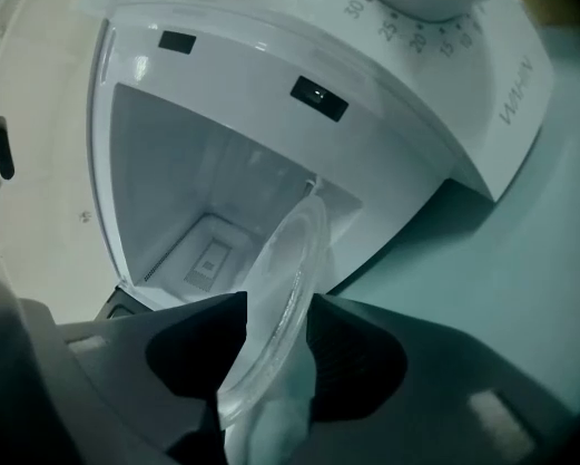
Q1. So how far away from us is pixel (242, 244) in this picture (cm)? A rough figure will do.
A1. I'd say 41 cm.

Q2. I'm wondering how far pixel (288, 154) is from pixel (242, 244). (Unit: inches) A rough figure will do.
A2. About 14 in.

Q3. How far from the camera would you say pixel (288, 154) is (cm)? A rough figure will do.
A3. Roughly 7 cm from the viewpoint.

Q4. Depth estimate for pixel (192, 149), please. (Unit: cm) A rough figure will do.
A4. 21 cm from the camera.

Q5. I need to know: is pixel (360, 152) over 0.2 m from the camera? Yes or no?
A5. no

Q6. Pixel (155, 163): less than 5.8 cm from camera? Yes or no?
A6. no

